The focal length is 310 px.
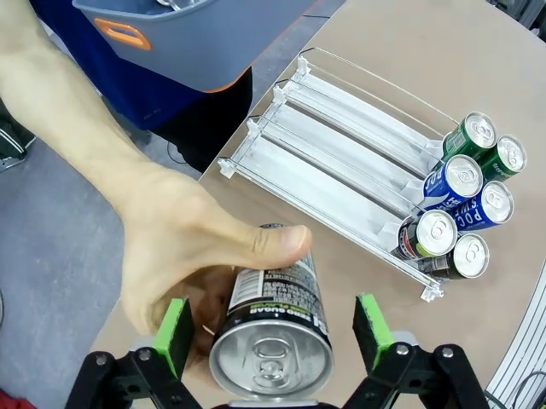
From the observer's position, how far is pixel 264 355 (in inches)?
4.31

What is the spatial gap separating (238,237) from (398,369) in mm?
111

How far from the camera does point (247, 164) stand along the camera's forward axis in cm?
47.3

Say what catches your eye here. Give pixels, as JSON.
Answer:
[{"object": "tilted dark can", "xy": [273, 298]}]

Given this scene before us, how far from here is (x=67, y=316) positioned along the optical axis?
1.302m

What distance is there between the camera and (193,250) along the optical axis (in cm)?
17.4

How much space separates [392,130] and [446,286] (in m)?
0.263

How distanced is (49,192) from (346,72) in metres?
1.783

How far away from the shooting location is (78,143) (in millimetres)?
193

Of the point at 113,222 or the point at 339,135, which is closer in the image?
the point at 339,135

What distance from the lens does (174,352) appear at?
0.108 metres

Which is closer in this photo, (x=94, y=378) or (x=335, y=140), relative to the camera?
(x=94, y=378)

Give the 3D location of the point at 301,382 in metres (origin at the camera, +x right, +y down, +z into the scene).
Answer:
(0.012, 0.073, 0.113)

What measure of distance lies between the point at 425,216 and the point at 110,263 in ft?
4.795

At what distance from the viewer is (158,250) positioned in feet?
0.571

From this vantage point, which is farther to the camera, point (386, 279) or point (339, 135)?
point (339, 135)

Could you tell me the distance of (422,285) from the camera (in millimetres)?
410

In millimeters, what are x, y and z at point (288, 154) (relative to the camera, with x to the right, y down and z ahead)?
(23, -80, 469)
